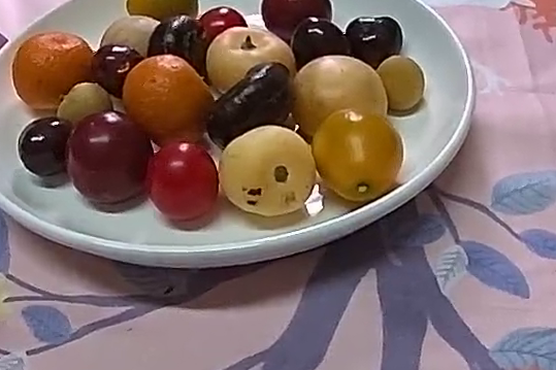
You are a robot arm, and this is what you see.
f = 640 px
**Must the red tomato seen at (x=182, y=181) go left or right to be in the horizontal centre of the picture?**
right

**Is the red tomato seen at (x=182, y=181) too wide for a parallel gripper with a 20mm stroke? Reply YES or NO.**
YES

